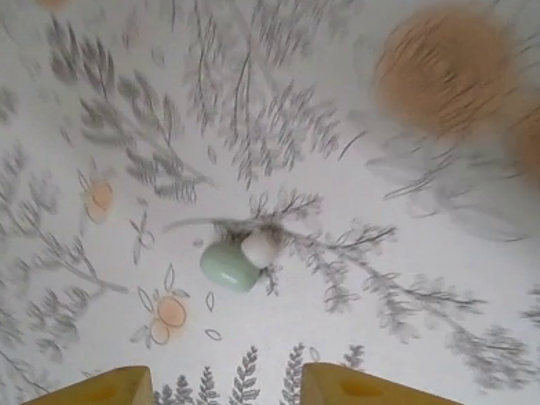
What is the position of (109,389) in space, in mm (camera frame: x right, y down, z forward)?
(-24, 28, 80)

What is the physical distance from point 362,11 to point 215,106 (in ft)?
0.203

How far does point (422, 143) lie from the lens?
0.173 meters

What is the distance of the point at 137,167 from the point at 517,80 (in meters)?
0.138

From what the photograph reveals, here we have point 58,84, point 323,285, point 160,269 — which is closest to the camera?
point 323,285

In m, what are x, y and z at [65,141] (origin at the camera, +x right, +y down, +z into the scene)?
(-0.091, -0.027, 0.230)

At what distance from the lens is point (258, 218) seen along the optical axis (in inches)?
7.67

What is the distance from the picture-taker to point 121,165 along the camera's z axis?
0.218 m

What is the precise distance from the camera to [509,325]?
0.539 ft

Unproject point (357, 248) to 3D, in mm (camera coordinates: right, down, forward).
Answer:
(28, 15, 181)

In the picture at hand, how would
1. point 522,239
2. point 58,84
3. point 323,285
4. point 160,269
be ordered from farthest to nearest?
point 58,84
point 160,269
point 323,285
point 522,239

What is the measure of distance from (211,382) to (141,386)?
0.416 ft

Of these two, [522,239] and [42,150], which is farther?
[42,150]

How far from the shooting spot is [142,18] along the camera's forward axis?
0.214m

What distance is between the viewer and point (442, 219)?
171 millimetres

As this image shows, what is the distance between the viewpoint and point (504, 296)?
0.165 m

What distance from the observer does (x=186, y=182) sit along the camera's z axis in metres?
0.206

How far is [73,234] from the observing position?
0.748ft

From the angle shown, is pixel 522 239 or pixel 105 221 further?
pixel 105 221

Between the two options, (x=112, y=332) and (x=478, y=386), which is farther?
(x=112, y=332)

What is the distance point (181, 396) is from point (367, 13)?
155 mm

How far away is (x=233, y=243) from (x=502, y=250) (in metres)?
0.088

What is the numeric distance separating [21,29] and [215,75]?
4.32 inches
